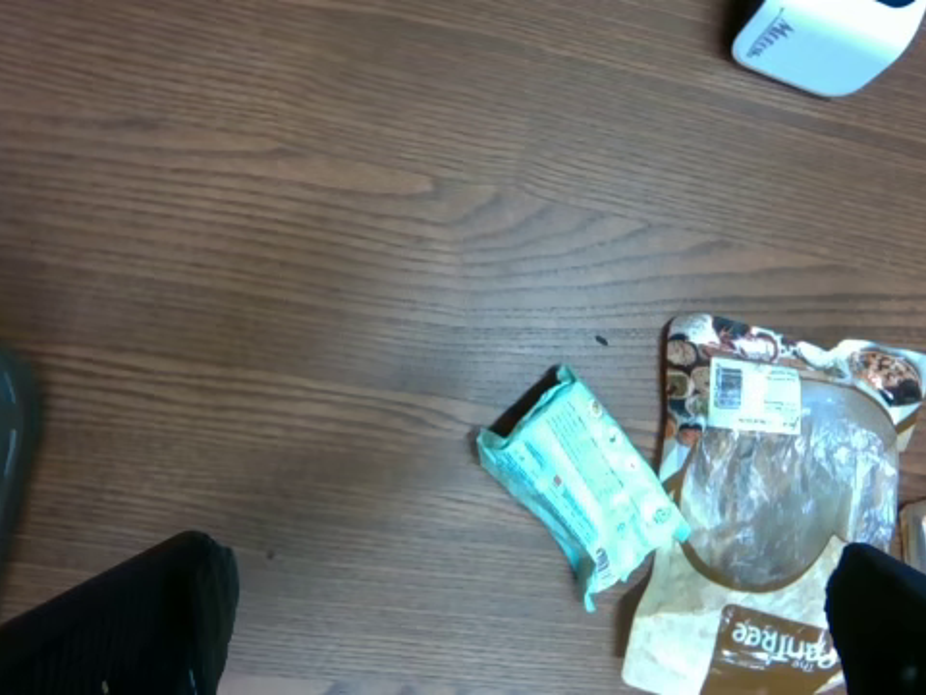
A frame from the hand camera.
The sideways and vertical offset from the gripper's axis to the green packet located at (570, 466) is 23 mm right and 135 mm down.
